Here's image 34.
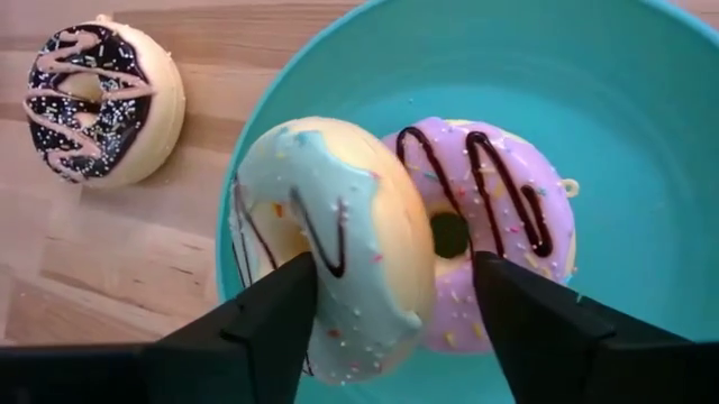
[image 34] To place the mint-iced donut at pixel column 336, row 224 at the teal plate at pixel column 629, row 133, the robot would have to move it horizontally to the right in the image.
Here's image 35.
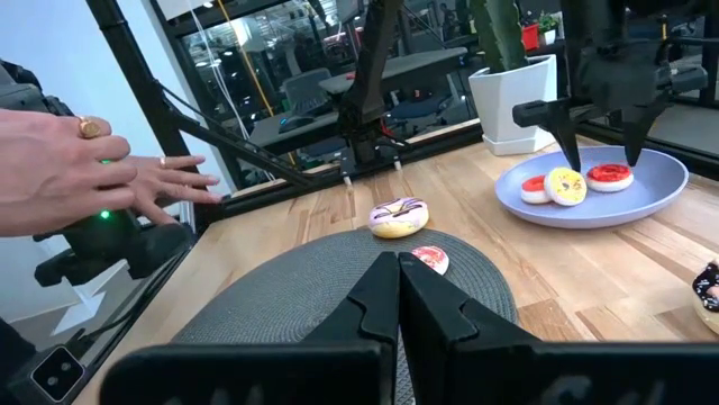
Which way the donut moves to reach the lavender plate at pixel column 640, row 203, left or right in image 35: right.
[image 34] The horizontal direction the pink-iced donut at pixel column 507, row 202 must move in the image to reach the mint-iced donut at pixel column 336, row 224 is left.
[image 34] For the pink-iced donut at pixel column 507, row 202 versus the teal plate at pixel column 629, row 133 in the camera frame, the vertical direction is down.
